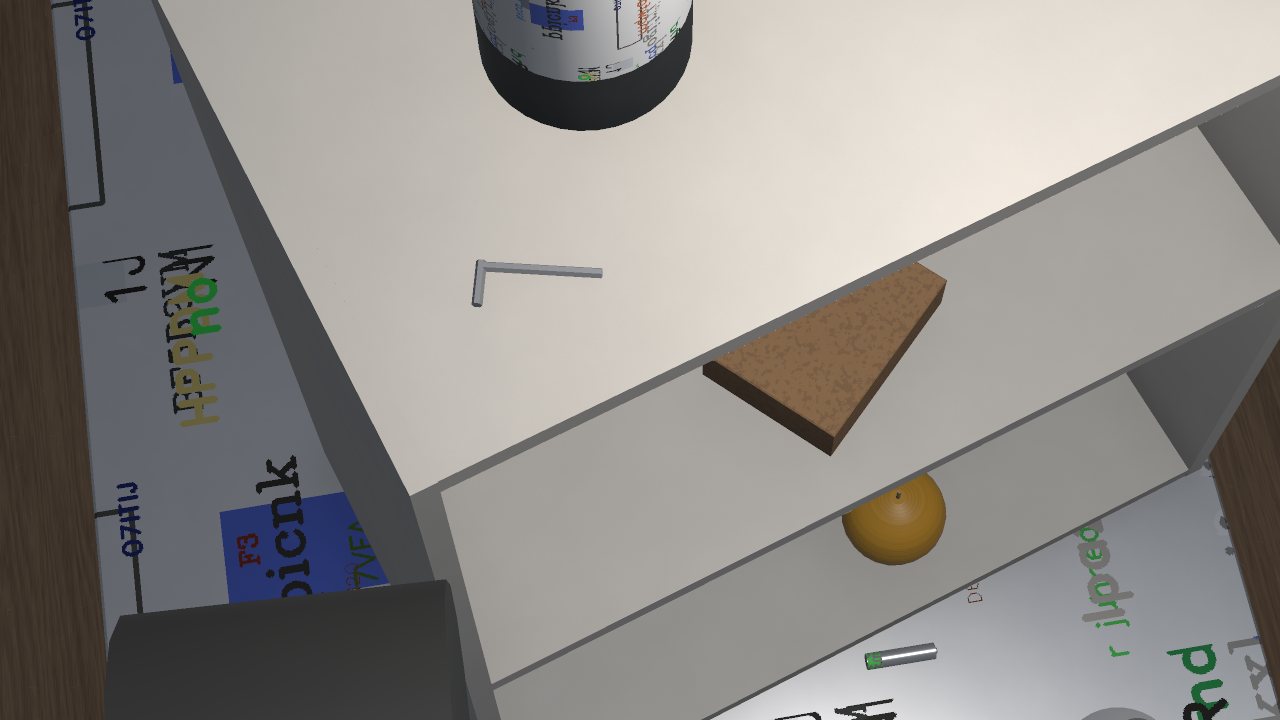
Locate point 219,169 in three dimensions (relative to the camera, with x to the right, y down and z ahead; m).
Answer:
(-0.203, -0.092, 1.132)

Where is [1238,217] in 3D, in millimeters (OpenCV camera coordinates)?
(320, -76, 1252)

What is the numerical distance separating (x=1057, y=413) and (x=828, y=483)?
373mm

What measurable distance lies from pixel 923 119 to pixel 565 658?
24.14 inches

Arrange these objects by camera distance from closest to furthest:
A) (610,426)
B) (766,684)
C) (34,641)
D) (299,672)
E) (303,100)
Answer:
(299,672) → (303,100) → (610,426) → (766,684) → (34,641)

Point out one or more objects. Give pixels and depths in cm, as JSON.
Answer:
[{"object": "hex key", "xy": [524, 269], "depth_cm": 91.7}]

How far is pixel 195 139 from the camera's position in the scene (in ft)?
5.326

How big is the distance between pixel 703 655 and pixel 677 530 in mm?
294

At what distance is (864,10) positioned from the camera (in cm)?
96.5

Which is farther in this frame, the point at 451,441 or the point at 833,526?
the point at 833,526

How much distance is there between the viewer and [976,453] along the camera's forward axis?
1.514 m

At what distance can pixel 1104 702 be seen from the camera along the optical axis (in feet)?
4.794

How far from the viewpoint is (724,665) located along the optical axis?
1461mm

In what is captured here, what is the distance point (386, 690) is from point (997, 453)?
81.9 cm

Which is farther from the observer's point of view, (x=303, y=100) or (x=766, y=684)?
(x=766, y=684)

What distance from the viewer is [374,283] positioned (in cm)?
91.9

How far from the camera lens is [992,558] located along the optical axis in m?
1.486

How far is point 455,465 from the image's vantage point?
88.9 cm
